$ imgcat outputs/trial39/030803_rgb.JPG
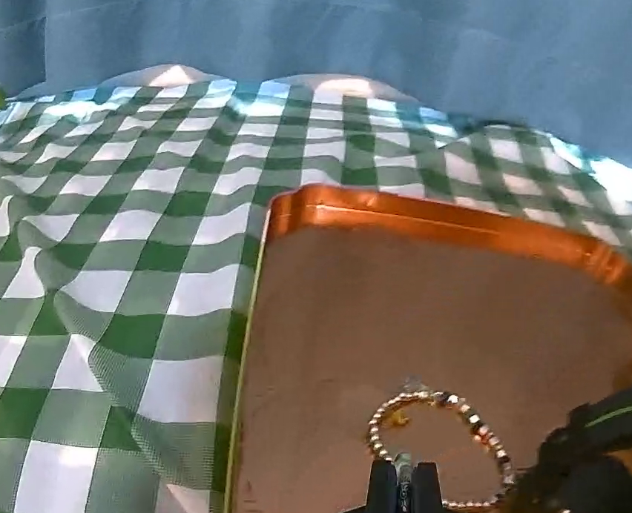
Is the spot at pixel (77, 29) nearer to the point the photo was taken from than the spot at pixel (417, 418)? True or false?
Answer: false
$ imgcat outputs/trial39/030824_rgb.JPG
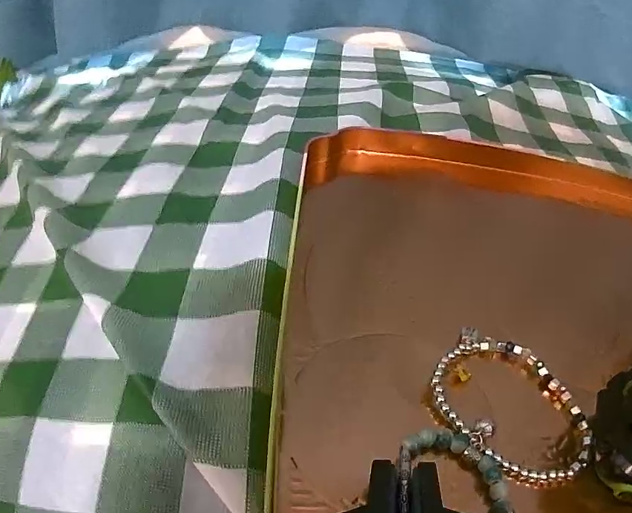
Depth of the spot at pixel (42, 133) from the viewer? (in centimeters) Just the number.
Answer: 31.0
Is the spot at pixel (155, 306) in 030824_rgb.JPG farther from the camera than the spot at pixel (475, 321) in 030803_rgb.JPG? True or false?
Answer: false
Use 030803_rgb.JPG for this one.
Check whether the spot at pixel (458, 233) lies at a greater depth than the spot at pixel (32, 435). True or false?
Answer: true
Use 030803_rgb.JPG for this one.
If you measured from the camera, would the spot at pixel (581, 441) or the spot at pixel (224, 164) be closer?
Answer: spot at pixel (581, 441)
